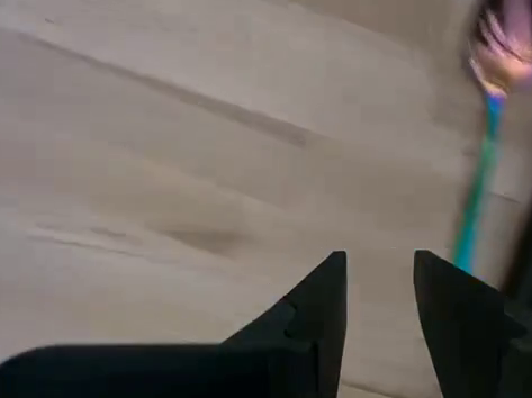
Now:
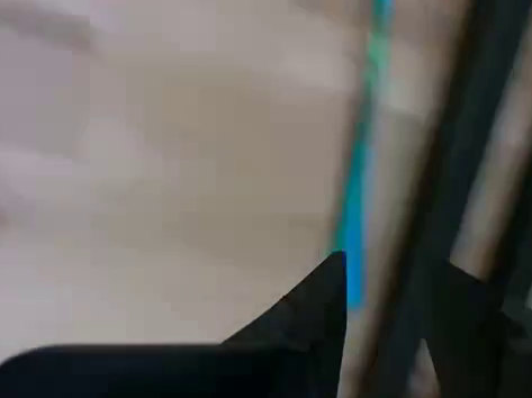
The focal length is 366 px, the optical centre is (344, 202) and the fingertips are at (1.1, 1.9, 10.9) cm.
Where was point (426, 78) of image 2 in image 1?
[527, 173]
